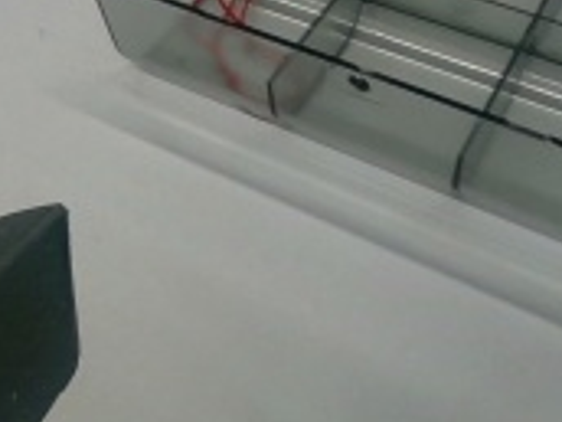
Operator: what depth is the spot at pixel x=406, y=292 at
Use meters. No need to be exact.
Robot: 0.19 m
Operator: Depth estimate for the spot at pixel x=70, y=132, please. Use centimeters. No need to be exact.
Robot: 23 cm
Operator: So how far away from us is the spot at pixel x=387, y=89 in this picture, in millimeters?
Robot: 179 mm
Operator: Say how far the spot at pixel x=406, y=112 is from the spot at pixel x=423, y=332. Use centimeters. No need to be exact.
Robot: 6 cm
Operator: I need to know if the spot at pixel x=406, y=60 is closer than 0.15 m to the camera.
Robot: no
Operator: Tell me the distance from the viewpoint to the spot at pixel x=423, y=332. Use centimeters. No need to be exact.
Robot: 19 cm
